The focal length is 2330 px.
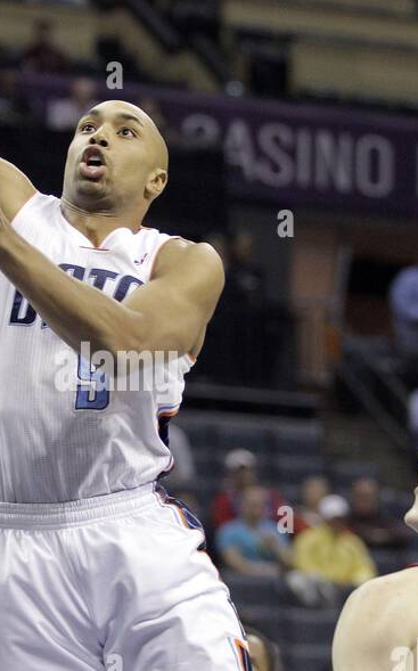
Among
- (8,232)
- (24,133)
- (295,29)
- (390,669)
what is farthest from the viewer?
(295,29)

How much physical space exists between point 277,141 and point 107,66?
7.26 feet

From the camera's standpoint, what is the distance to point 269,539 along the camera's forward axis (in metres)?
14.7

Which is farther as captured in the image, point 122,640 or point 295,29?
point 295,29

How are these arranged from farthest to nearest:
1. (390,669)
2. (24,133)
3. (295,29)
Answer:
1. (295,29)
2. (24,133)
3. (390,669)

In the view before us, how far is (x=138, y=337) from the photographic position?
497 cm

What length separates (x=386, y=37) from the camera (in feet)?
78.7

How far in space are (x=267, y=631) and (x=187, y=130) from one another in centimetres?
814

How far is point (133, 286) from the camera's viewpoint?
5291mm

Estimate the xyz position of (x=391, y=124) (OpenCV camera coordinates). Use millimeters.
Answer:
(1766, -2042, 22763)

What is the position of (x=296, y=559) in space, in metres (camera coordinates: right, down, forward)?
(0.55, 1.42, 14.68)

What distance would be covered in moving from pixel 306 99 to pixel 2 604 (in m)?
17.4

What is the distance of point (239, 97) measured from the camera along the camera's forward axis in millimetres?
21662

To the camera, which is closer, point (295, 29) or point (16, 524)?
point (16, 524)

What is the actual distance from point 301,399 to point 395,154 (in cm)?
539

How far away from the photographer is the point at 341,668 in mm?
3993

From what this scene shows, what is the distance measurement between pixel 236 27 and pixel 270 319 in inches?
213

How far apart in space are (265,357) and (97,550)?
506 inches

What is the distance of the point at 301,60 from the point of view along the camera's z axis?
22.9 m

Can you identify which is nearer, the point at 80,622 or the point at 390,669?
the point at 390,669

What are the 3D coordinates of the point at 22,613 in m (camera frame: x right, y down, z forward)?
(-0.41, 0.62, 5.13)

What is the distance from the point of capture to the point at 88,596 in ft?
16.9

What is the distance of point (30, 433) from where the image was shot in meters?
5.19
